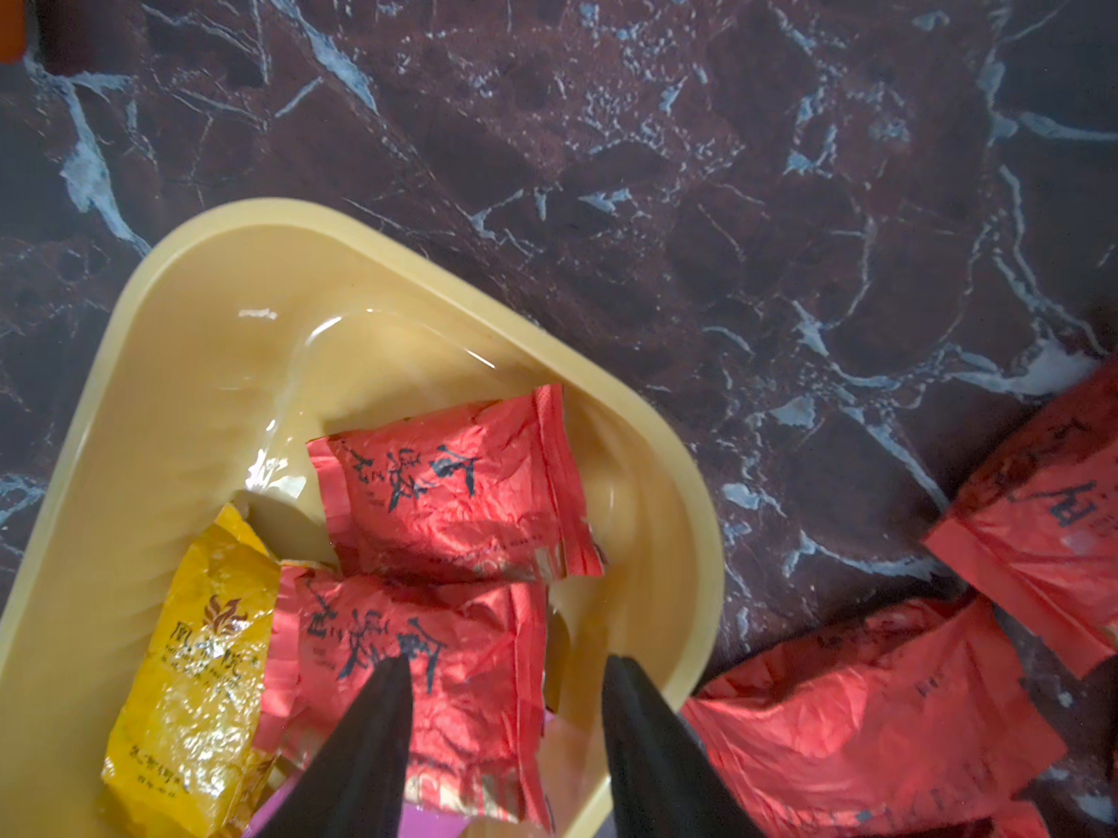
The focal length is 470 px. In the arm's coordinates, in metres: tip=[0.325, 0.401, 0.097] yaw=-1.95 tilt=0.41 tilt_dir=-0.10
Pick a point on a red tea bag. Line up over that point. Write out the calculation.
Red tea bag: at (1063, 528)
Going straight down, the gripper lands at: (521, 605)
Offset right in the picture: about 0.149 m
Offset up in the picture: about 0.020 m
Picture right, in the arm's axes = (cos(yaw), sin(yaw)) = (cos(-1.95), sin(-1.95)) = (-0.370, -0.929)
Picture up, in the arm's axes = (-sin(yaw), cos(yaw)) = (0.929, -0.370)
Move = offset right * picture right + offset up * picture up = 0.149 * (-0.370, -0.929) + 0.020 * (0.929, -0.370) = (-0.037, -0.146) m
New position = tip + move = (0.325, 0.401) + (-0.037, -0.146) = (0.288, 0.255) m
Distance to move = sqrt((-0.037)^2 + (-0.146)^2) = 0.151 m
Already lined up (within 0.02 m)? 0.151 >= 0.02, so no
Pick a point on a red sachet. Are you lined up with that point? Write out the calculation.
Red sachet: at (453, 498)
Going straight down, the gripper lands at: (521, 605)
Offset right in the picture: about -0.022 m
Offset up in the picture: about 0.023 m
Picture right, in the arm's axes = (cos(yaw), sin(yaw)) = (cos(-1.95), sin(-1.95)) = (-0.370, -0.929)
Picture up, in the arm's axes = (-sin(yaw), cos(yaw)) = (0.929, -0.370)
Move = offset right * picture right + offset up * picture up = -0.022 * (-0.370, -0.929) + 0.023 * (0.929, -0.370) = (0.030, 0.012) m
New position = tip + move = (0.325, 0.401) + (0.030, 0.012) = (0.355, 0.413) m
Distance to move = sqrt(0.030^2 + 0.012^2) = 0.032 m
Lined up (within 0.02 m)? 0.032 >= 0.02, so no
